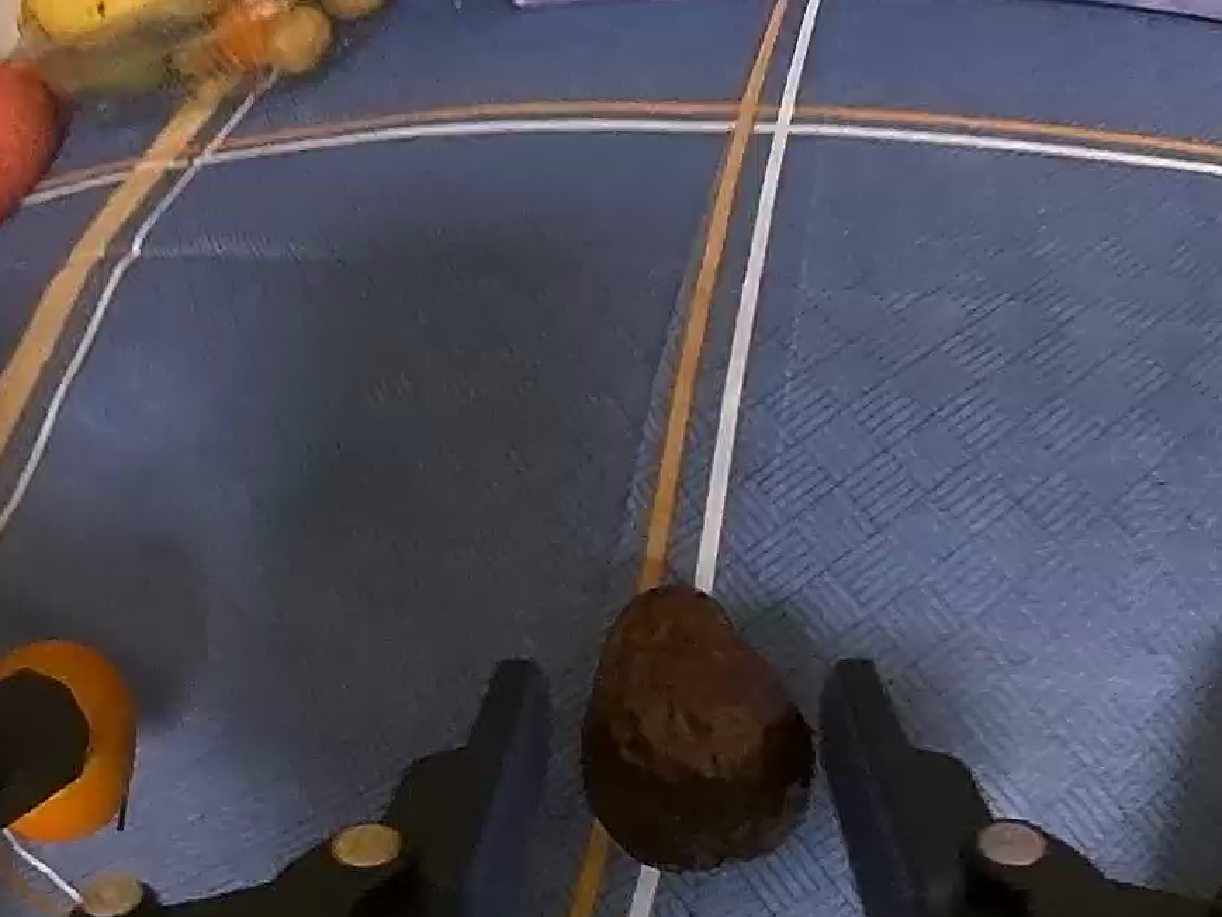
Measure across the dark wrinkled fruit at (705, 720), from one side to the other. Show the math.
Physical size: about 3.3 cm
Opposite edges: (592, 806), (772, 671)
Size in pixels = sqrt((772 - 592)^2 + (806 - 671)^2) = 225 px
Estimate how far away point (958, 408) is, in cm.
15.4
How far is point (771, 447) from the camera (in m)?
0.16
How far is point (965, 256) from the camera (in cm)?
17.0
